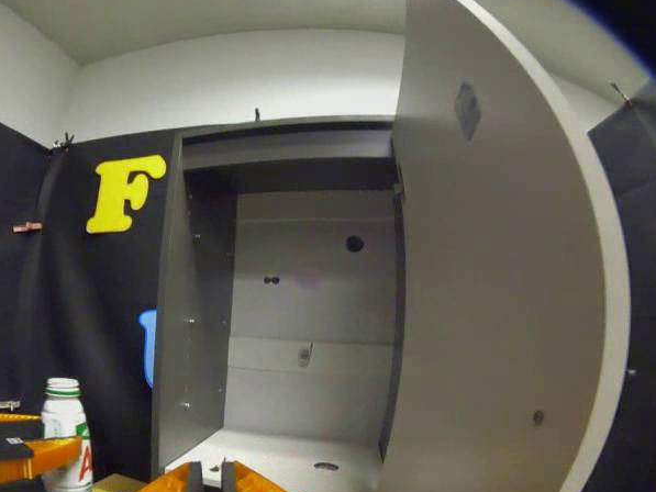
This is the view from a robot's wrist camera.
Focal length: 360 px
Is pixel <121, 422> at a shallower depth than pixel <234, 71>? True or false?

true

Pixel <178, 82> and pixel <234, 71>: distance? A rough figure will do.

~28cm

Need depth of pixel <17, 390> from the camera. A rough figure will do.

~70cm

